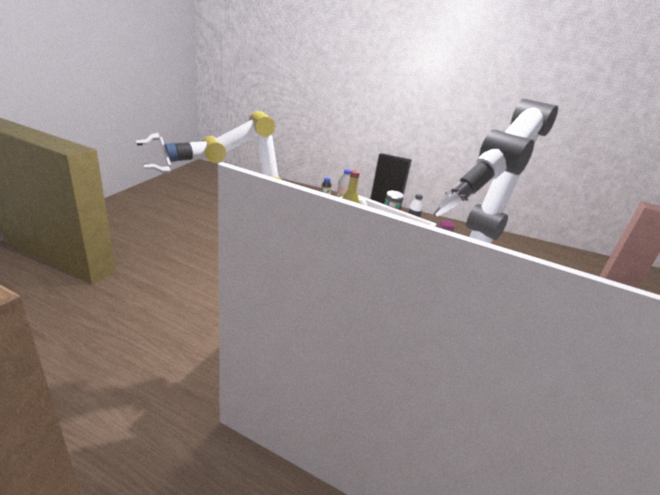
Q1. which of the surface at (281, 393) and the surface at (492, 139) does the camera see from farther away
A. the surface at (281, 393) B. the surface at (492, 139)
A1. A.

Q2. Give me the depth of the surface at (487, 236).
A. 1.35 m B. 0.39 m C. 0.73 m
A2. A.

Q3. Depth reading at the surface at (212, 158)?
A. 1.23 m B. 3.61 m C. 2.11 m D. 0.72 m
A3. A.

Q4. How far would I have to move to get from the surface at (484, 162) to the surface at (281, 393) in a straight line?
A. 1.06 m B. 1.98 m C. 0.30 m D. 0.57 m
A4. A.

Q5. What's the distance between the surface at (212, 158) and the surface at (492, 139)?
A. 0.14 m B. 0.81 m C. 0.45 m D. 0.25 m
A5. B.

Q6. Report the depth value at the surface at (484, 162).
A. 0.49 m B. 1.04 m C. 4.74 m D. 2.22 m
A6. B.

